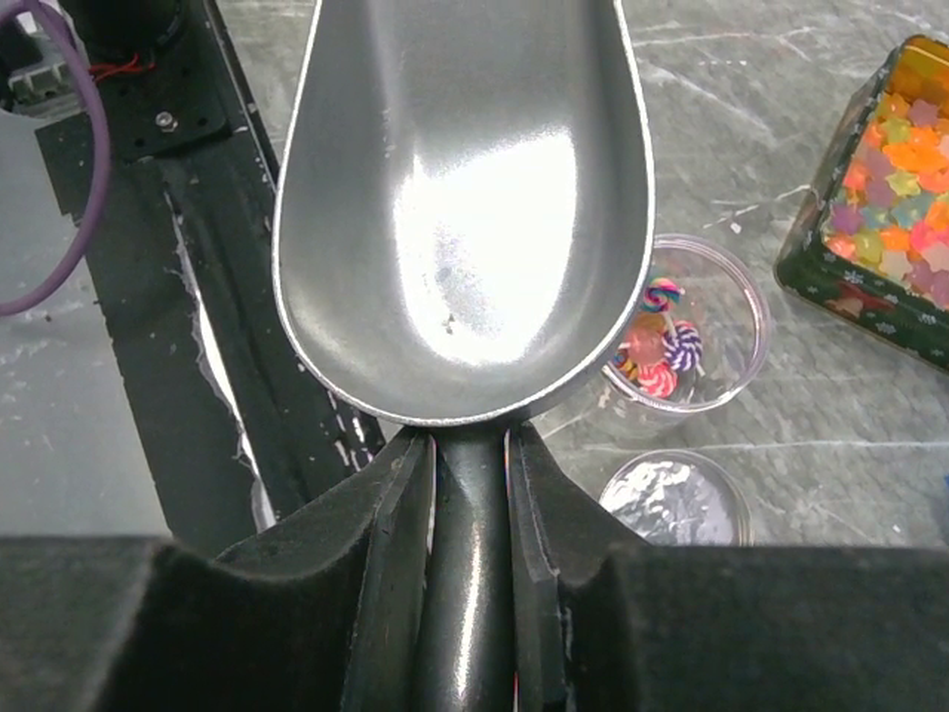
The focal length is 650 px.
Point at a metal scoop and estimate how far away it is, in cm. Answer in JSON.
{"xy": [463, 218], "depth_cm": 15.1}
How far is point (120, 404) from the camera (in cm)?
36.5
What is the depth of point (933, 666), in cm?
3.0
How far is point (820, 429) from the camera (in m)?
0.382
